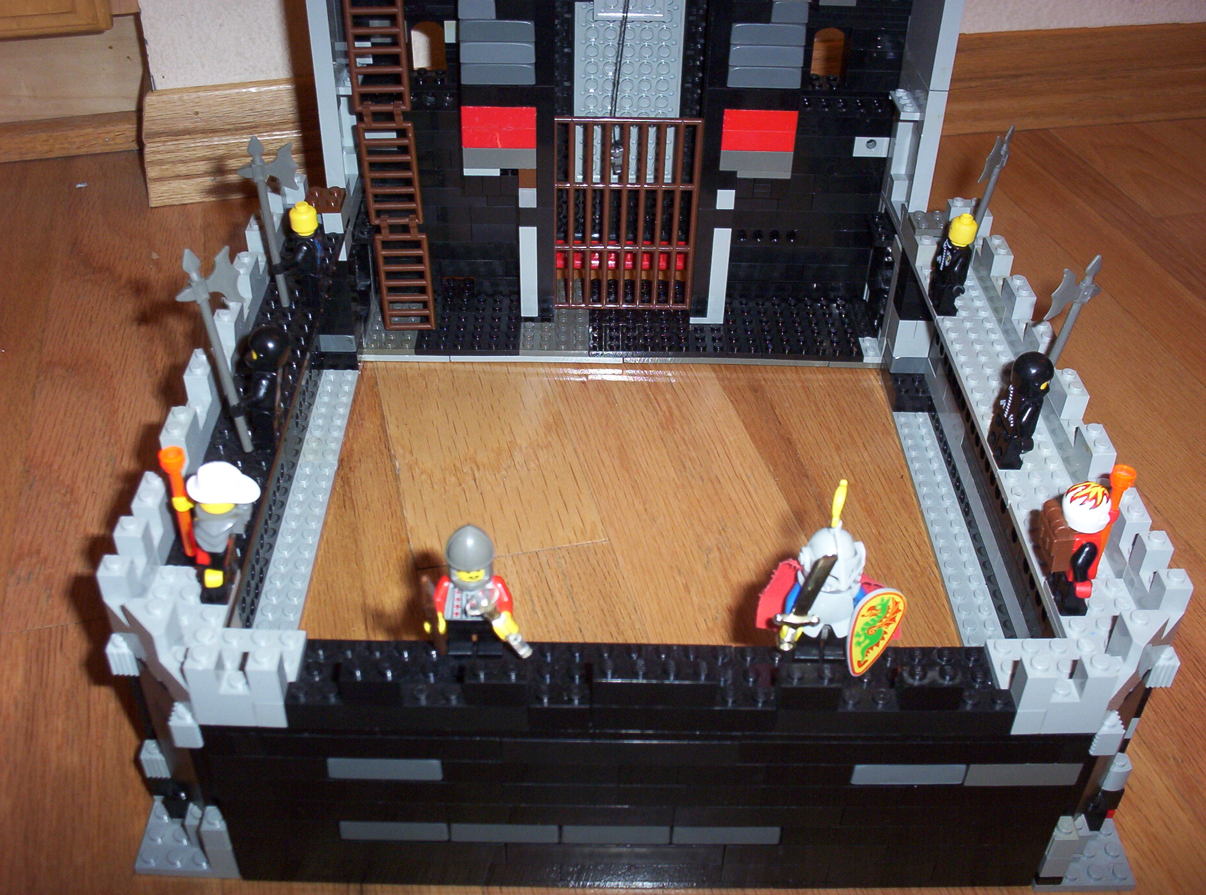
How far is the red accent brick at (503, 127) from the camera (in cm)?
53.6
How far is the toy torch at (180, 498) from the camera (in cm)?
36.1
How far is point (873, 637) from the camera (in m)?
0.33
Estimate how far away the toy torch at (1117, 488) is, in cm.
36.5
